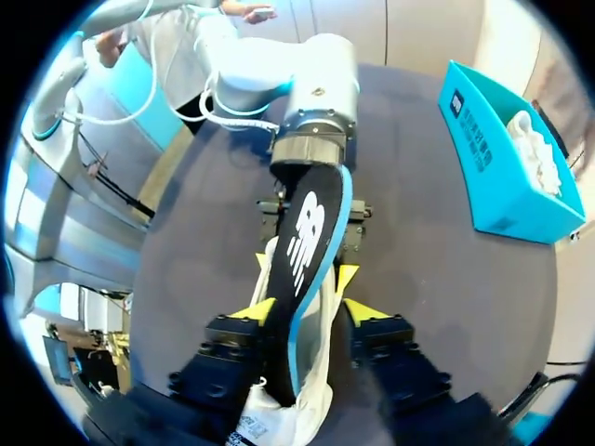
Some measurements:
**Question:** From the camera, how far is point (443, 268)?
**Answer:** approximately 22.9 cm

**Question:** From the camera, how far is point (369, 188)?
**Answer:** approximately 29.2 cm

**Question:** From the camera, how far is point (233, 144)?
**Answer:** approximately 38.1 cm

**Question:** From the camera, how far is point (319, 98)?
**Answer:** approximately 18.9 cm

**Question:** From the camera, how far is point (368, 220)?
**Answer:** approximately 27.3 cm

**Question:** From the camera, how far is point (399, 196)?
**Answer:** approximately 27.9 cm

